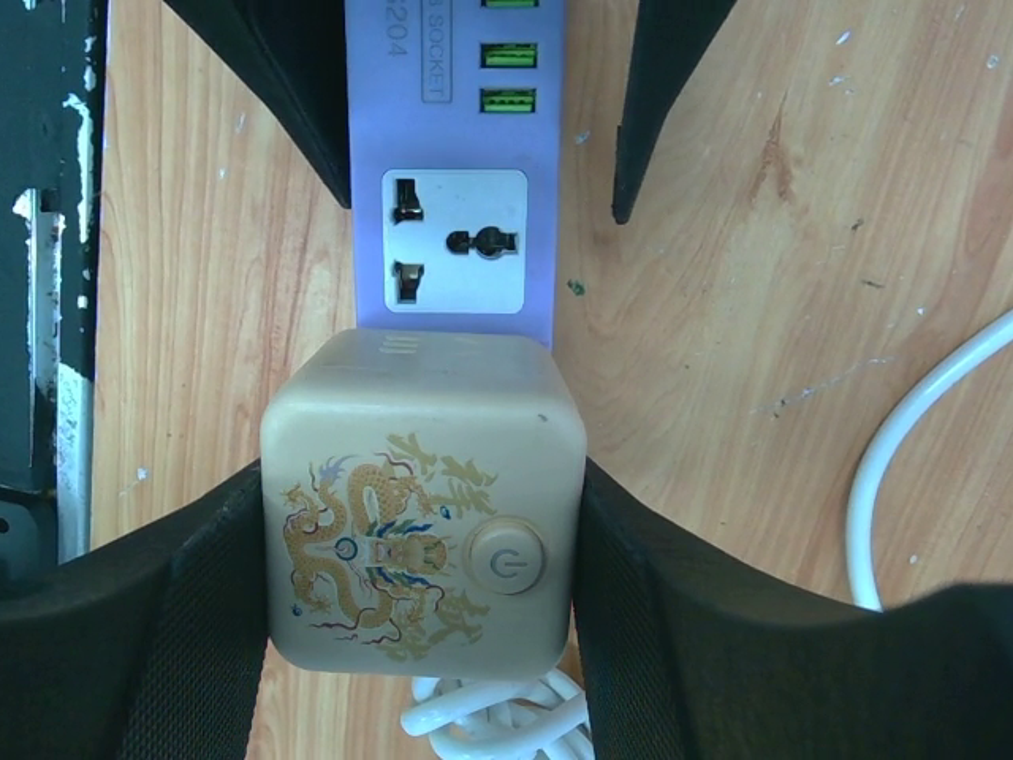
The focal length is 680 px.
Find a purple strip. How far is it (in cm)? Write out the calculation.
Position in the image: (451, 141)
Endpoints: (352, 172), (557, 172)
Size in pixels = 557 - 352 = 205 px
Actual size ≈ 4.7 cm
Depth = focal length · actual size / size in pixels = 680 · 4.7 / 205 = 15.6 cm
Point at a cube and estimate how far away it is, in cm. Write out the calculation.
Position in the image: (413, 475)
Endpoints: (262, 494), (578, 514)
Size in pixels = √((578 - 262)² + (514 - 494)²) = 317 px
Actual size ≈ 5.5 cm
Depth = focal length · actual size / size in pixels = 680 · 5.5 / 317 = 11.8 cm
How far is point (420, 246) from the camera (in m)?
0.161
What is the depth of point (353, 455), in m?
0.115
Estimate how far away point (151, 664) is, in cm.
8.1
